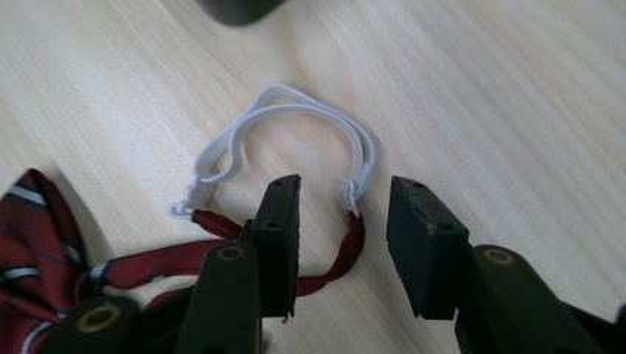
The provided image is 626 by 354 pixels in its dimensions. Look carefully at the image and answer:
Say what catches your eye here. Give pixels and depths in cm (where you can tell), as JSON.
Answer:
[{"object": "red striped bow tie", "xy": [37, 244]}, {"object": "white elastic strap", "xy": [296, 111], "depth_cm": 13.5}]

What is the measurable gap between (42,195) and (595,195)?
22.3 cm

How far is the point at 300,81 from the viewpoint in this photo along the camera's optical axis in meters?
0.135

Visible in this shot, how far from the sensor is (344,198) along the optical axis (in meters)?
0.133

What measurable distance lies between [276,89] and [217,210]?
0.187 ft

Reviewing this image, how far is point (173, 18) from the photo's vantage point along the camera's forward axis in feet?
0.452

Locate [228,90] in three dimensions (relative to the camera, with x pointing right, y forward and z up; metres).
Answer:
(-0.036, 0.137, 0.037)

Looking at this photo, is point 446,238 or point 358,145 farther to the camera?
point 358,145

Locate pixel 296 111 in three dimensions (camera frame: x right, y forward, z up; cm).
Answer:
(-0.7, 13.5, 2.7)

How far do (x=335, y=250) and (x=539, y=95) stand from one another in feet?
0.344

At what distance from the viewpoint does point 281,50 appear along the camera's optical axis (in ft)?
0.444

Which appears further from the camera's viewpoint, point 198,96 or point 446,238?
point 198,96

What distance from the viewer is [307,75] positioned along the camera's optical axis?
13.5 centimetres

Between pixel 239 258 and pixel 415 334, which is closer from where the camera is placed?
pixel 239 258

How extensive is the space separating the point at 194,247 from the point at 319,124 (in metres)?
0.073

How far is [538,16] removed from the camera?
12.9cm

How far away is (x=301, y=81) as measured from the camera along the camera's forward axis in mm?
135

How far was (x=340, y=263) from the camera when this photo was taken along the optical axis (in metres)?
0.132
